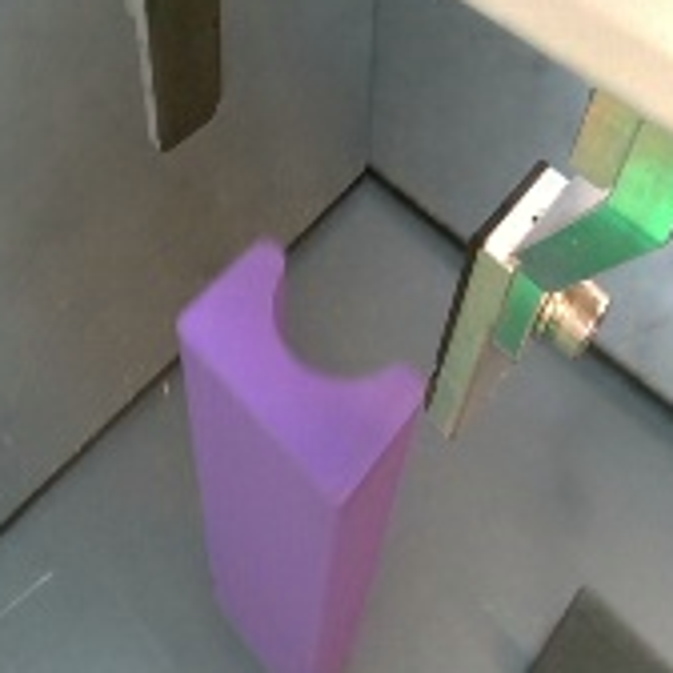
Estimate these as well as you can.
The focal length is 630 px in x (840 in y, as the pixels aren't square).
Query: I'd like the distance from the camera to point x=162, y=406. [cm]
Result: 32.8 cm
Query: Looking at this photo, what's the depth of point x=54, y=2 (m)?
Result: 0.292 m
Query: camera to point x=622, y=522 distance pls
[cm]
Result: 32.5 cm
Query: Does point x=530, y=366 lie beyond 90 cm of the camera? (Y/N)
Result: N
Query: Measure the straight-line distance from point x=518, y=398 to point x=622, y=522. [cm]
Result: 6.8 cm
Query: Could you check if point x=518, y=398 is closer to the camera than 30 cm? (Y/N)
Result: N
